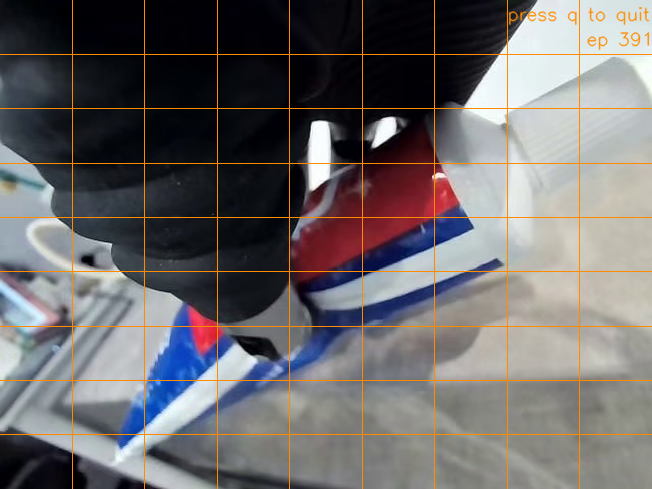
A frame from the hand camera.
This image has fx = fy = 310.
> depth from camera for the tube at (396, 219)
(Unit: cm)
9.1 centimetres
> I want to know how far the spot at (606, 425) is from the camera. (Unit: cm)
9.8 centimetres
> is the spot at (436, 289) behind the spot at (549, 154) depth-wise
yes
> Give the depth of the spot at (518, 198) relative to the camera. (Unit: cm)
7.8 centimetres
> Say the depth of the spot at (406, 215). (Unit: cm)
8.9 centimetres
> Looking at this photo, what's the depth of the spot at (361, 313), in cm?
10.8 centimetres
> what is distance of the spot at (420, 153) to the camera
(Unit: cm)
8.7 centimetres
